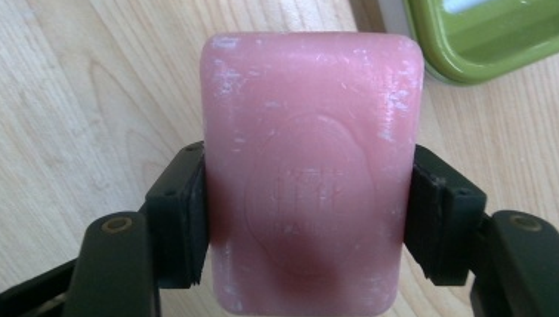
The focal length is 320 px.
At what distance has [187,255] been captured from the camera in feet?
0.21

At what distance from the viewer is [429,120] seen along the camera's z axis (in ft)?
0.48

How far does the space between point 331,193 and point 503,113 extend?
0.432 ft

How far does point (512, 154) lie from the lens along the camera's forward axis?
0.15 meters

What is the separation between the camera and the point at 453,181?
6.9 cm

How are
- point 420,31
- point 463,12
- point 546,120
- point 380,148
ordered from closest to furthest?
1. point 380,148
2. point 420,31
3. point 463,12
4. point 546,120

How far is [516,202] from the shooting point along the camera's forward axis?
0.16 m

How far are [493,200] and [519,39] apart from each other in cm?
7.9

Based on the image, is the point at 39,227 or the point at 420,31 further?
the point at 39,227

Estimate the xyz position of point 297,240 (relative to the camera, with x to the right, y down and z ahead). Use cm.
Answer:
(0.4, 1.8, 6.9)

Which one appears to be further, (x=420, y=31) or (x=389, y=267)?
(x=420, y=31)

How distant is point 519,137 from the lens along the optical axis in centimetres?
15.4

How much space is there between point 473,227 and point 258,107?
0.05 metres

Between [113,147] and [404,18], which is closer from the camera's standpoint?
[404,18]

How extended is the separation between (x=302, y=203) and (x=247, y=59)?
0.100 feet

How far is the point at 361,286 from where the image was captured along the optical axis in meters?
0.07

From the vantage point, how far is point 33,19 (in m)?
0.12

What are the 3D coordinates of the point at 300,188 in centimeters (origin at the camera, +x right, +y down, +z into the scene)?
(0.4, 0.6, 6.6)

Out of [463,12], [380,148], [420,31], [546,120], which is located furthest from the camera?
[546,120]

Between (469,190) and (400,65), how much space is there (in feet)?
0.10

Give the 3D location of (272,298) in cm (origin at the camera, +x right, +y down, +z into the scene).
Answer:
(-0.2, 3.2, 7.4)

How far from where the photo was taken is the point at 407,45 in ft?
0.20

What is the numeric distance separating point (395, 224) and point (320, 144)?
2.4 centimetres
